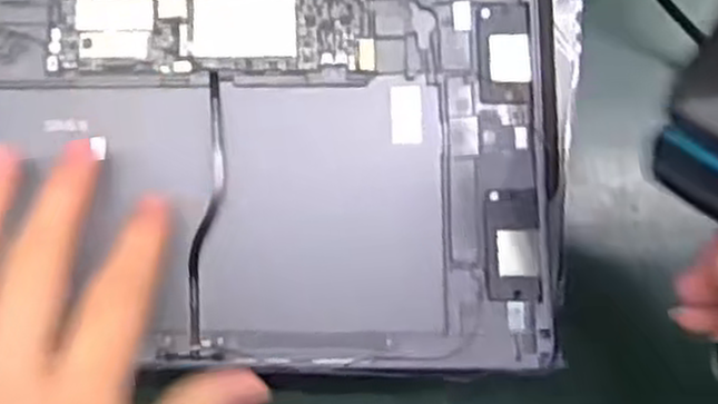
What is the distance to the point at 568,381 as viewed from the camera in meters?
0.43

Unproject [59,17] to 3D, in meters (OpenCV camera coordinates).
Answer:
(-0.115, -0.071, 0.324)

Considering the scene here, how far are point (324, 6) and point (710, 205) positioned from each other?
0.15m

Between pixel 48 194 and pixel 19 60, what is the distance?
6.6 centimetres

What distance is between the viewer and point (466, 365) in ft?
1.08

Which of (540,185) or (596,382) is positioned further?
(596,382)

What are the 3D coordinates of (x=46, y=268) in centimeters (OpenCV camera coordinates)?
(-9.9, 2.2, 27.4)

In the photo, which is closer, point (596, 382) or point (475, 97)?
point (475, 97)

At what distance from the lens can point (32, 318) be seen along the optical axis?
0.862ft

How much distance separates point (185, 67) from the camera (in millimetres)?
328

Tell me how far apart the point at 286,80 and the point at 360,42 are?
0.03 metres

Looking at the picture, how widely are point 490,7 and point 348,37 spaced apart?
2.15 inches

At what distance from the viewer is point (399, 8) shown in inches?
13.28

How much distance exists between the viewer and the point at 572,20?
1.212 ft

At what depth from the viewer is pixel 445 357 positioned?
33.0cm

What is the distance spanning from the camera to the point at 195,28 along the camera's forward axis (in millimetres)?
328

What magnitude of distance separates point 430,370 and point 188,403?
3.46 inches

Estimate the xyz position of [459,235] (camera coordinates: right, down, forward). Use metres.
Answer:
(0.036, 0.012, 0.338)

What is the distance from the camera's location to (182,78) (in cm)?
32.8
